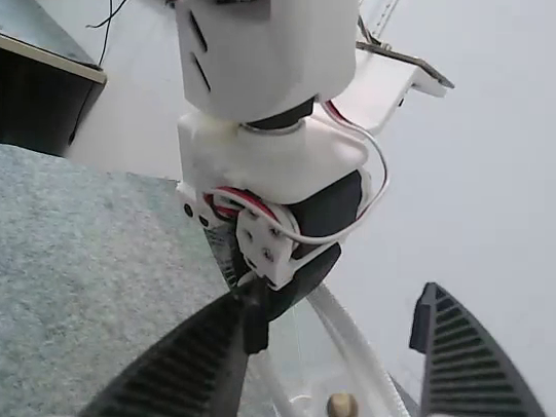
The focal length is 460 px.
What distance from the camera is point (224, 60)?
0.128m

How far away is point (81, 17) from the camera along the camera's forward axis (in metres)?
1.242

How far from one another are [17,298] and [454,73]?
1.496ft

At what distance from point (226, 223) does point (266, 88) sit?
0.179 ft

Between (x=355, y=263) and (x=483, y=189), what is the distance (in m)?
0.168

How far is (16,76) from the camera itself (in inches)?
42.00

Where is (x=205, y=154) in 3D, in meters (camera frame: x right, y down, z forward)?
(-0.022, -0.017, 0.144)

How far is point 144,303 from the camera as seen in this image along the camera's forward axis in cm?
39.2

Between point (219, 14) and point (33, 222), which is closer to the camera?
point (219, 14)

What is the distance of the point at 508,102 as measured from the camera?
44.6 centimetres

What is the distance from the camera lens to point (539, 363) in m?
0.395

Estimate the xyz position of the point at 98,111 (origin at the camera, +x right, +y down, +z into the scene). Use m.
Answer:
(-0.418, -0.227, 1.108)

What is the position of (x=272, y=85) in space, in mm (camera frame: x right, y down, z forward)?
(-1, -33, 122)

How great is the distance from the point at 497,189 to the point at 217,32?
389 millimetres

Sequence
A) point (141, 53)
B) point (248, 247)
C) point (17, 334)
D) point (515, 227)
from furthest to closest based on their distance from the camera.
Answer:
point (141, 53)
point (515, 227)
point (17, 334)
point (248, 247)

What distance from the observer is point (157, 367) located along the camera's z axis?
0.090 meters

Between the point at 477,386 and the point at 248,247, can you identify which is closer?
the point at 477,386

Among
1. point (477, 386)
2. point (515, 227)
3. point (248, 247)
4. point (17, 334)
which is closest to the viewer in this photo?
point (477, 386)

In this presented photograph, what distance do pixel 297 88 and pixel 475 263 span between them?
0.381m

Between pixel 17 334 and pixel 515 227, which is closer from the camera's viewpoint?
pixel 17 334

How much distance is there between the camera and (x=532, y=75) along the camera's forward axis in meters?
0.436

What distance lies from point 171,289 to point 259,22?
0.342m

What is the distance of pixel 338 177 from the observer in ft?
0.471
